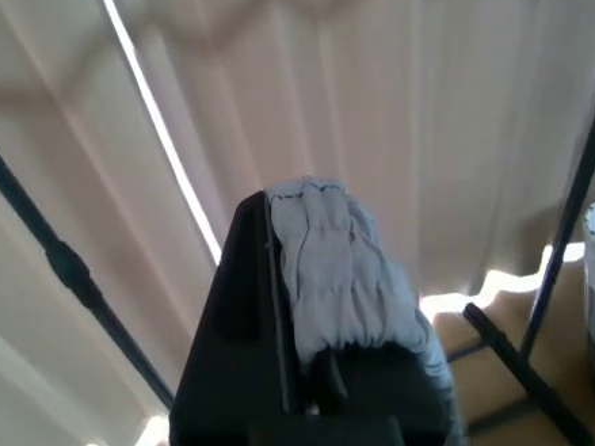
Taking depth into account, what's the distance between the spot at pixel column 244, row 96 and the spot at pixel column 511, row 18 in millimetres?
Around 463 millimetres, point to point.
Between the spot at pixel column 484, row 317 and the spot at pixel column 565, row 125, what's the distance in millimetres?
That's roughly 531 millimetres.
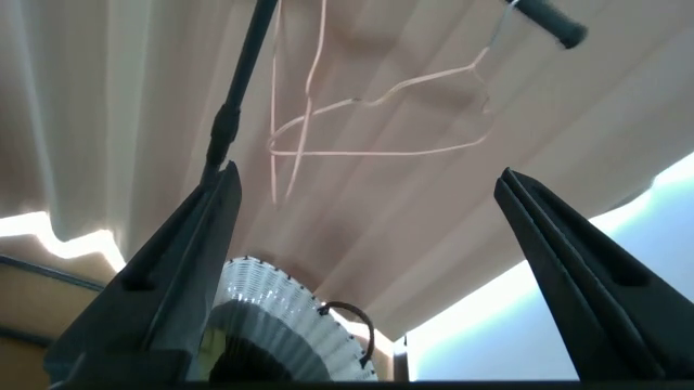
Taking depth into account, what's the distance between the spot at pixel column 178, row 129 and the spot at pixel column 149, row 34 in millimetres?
Around 211 millimetres, point to point.
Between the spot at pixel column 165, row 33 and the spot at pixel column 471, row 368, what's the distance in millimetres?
That's roughly 1101 millimetres.
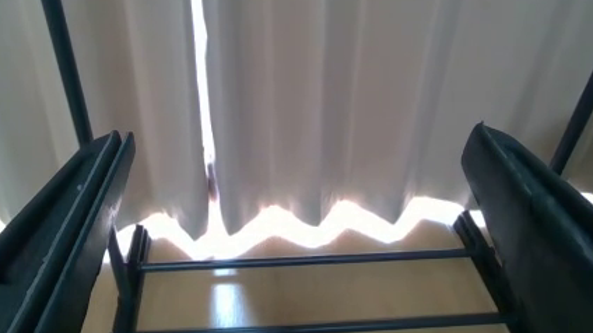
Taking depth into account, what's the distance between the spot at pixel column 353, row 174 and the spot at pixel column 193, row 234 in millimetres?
Around 380 millimetres, point to point.
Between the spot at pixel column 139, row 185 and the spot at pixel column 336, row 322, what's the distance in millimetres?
That's roughly 502 millimetres.
